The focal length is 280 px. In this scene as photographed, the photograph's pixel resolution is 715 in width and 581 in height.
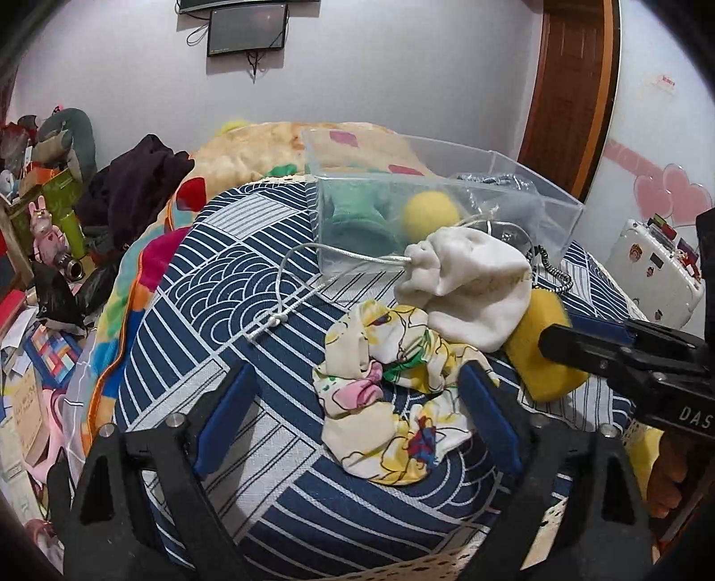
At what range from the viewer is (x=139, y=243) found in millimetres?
433

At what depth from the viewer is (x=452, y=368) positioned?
0.118 metres

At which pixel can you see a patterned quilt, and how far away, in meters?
(277, 148), 0.636 meters

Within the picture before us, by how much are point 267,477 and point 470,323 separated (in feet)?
0.402

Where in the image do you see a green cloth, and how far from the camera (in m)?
(357, 219), 0.159 m

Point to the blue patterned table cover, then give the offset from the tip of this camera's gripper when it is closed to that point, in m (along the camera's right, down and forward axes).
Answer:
(250, 277), offset (-0.072, -0.042, 0.044)

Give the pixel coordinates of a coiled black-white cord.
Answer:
[568,283]

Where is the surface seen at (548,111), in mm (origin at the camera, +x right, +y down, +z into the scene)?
(1458, -1359, 1394)

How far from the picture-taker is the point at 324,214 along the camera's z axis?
5.99 inches

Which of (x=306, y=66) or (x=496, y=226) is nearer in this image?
(x=496, y=226)

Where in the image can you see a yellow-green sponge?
(530, 334)

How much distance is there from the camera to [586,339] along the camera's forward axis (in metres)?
0.090

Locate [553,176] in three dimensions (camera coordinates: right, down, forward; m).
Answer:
(1.472, -0.850, 1.568)

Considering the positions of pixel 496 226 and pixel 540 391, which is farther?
pixel 496 226

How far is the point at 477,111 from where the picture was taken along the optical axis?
1579 mm

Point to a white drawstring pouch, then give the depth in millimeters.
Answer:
[469, 281], 134 millimeters

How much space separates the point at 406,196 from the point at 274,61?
1505 mm

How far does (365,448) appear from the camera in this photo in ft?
0.293

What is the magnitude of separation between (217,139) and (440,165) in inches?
27.62

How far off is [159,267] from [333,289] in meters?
0.378

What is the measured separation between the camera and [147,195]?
478mm

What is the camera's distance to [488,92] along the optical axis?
58.31 inches

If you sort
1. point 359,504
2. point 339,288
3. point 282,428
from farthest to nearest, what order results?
1. point 339,288
2. point 282,428
3. point 359,504
